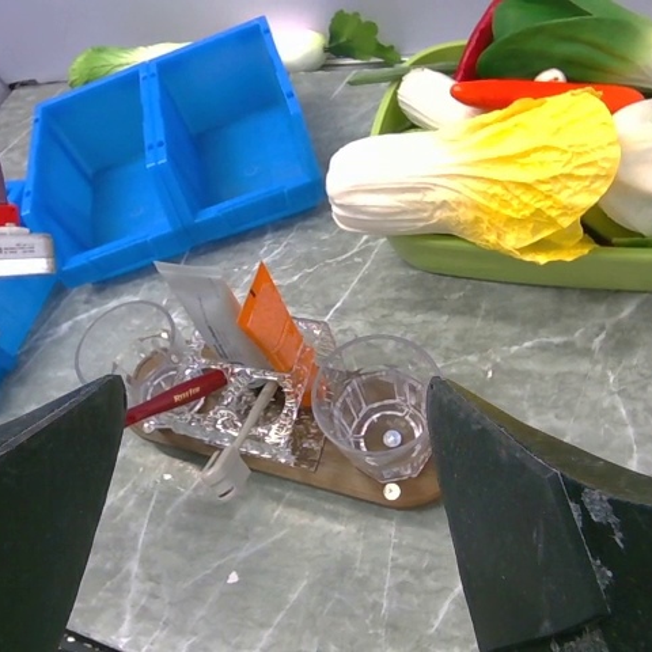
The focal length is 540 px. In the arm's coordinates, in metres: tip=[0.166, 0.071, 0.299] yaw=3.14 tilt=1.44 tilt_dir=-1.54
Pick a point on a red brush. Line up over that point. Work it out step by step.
Red brush: at (177, 395)
Going straight down, the gripper lands at: (395, 555)
Gap right in the image ~ -0.128 m
Gap up in the image ~ 0.091 m
Image right, in the arm's axes = (cos(yaw), sin(yaw)) = (cos(3.14), sin(3.14)) = (-1.000, 0.002)
Image up, in the arm's axes = (-sin(yaw), cos(yaw)) = (-0.002, -1.000)
Move = gap right * image right + gap up * image up = -0.128 * (-1.000, 0.002) + 0.091 * (-0.002, -1.000) = (0.128, -0.091) m
New position = tip + move = (0.166, 0.071) + (0.128, -0.091) = (0.294, -0.020) m
Distance to move = sqrt(0.128**2 + (-0.091)**2) = 0.157 m
Lined up before the move (within 0.02 m)? 0.157 >= 0.02, so no
